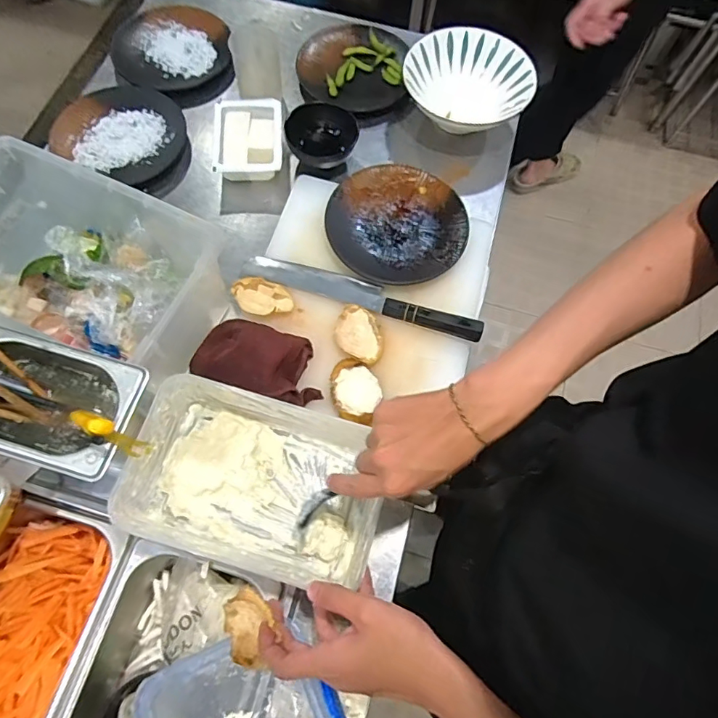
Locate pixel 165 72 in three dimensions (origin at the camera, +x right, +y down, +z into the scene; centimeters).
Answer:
(-31.7, -46.8, 80.1)

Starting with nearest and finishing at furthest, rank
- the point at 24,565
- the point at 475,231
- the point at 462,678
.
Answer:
the point at 462,678 < the point at 24,565 < the point at 475,231

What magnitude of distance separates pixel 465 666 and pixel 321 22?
0.958 metres

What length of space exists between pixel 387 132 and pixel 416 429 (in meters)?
0.574

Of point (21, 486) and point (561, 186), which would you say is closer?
point (21, 486)

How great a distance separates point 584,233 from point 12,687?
1835 millimetres

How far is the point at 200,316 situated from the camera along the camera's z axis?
64.9 cm

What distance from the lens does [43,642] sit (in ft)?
1.836

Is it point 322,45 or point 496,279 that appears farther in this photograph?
point 496,279

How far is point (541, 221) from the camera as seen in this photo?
169.7cm

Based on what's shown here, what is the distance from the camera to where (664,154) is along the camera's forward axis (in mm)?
1838

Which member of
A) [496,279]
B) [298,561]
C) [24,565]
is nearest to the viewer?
[298,561]

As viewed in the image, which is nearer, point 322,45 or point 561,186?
point 322,45

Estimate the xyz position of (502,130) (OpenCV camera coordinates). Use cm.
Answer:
(22.4, -35.7, 77.0)

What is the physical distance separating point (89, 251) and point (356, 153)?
0.415 m

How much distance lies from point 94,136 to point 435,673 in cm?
81.6

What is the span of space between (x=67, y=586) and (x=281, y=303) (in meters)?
0.424

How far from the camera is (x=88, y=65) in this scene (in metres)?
1.737

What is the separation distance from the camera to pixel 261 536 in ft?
1.760

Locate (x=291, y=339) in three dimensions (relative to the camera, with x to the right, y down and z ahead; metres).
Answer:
(-0.083, -0.024, 0.604)

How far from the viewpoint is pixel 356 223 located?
685mm

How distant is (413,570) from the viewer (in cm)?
128.7

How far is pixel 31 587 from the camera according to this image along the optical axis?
1.878 feet
